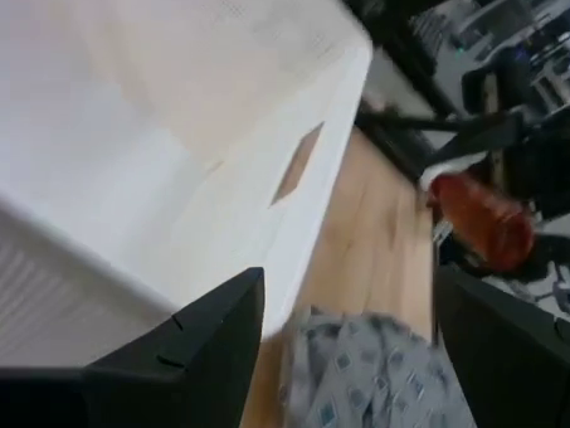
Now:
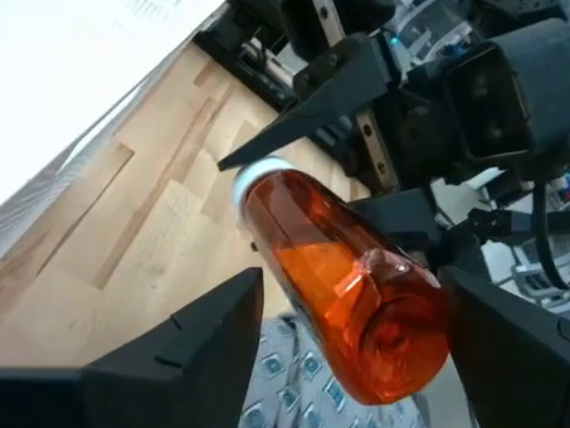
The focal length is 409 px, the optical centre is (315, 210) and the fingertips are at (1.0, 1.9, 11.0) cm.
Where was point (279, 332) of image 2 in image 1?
[368, 329]
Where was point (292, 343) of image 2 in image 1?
[379, 339]
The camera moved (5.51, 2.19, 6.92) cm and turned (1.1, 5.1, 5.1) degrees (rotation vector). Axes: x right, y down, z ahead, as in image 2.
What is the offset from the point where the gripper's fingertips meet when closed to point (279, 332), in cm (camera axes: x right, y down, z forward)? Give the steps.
Same point in image 1: (368, 329)
Lens distortion: small
With the camera's turn undone = (368, 329) rotated by (-1.1, -5.1, -5.1) degrees = (342, 333)
Disparity in x = 342 - 279 = 63 px
Pixels from centre = 342 - 315 = 27 px
Depth = (focal length * move right - pixels from centre * move ahead) / disparity = (409 * 5.51 - 27 * 6.92) / 63 = (2253.59 - 186.84) / 63 = 2066.75 / 63 = 32.8 cm
Right of the camera = (x - centre x) * depth / focal length = (279 - 315) * 32.8 / 409 = -2.9 cm
Down from the camera = (y - centre y) * depth / focal length = (332 - 210) * 32.8 / 409 = 9.8 cm
From the fingertips = (right, down, depth) - fingertips = (-2.9, 9.8, 32.8) - (1.0, 1.9, 11.0) = (-3.9, 7.9, 21.8) cm
If I closed now, would that point be between the fingertips? no
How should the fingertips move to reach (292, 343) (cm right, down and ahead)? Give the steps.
Same point in image 1: (379, 339)
Lens distortion: small
With the camera's turn undone = (379, 339) rotated by (-1.1, -5.1, -5.1) degrees = (354, 342)
Disparity in x = 354 - 292 = 62 px
Pixels from centre = 354 - 315 = 39 px
Depth = (focal length * move right - pixels from centre * move ahead) / disparity = (409 * 5.51 - 39 * 6.92) / 62 = (2253.59 - 269.88) / 62 = 1983.71 / 62 = 32.0 cm
Right of the camera = (x - centre x) * depth / focal length = (292 - 315) * 32.0 / 409 = -1.8 cm
Down from the camera = (y - centre y) * depth / focal length = (343 - 210) * 32.0 / 409 = 10.4 cm
From the fingertips = (right, down, depth) - fingertips = (-1.8, 10.4, 32.0) - (1.0, 1.9, 11.0) = (-2.8, 8.5, 21.0) cm
If I closed now, would that point be between the fingertips? no
